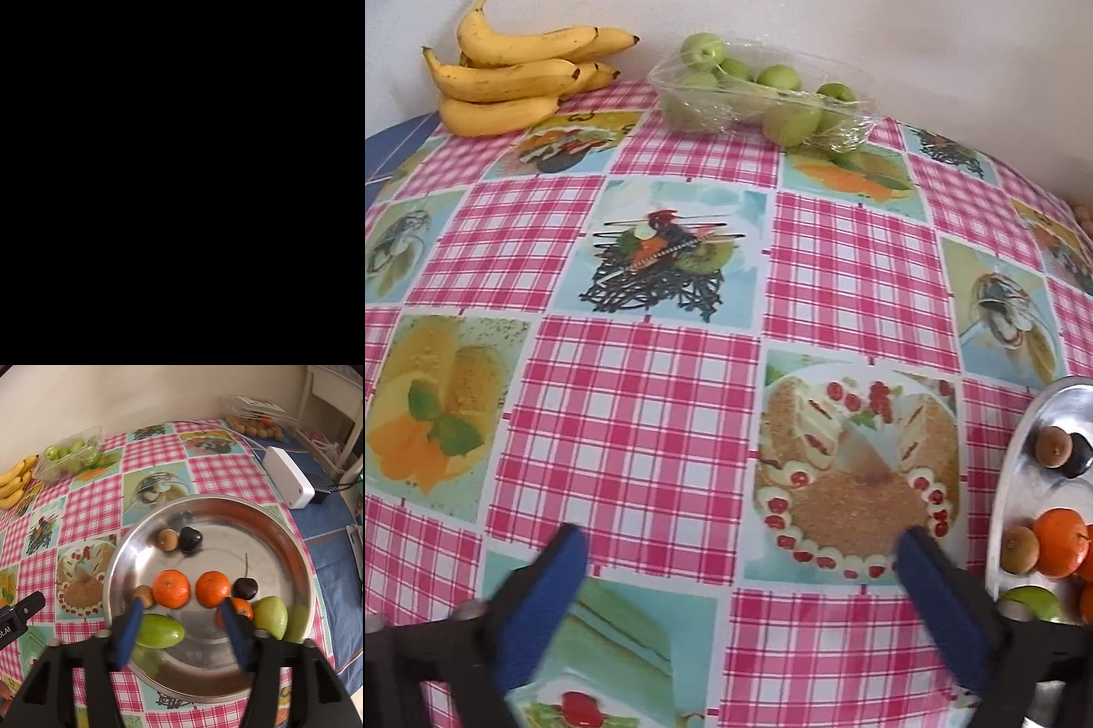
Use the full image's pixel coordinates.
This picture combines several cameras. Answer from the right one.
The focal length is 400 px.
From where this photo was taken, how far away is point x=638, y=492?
17.0 cm or so.
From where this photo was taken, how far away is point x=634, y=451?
17.9 cm or so.
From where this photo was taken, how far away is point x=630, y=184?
25.9 cm or so.
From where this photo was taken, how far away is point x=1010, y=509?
17.3 cm or so.
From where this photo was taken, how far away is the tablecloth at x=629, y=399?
19.0 cm or so.
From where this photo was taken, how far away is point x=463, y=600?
13.5 cm or so.
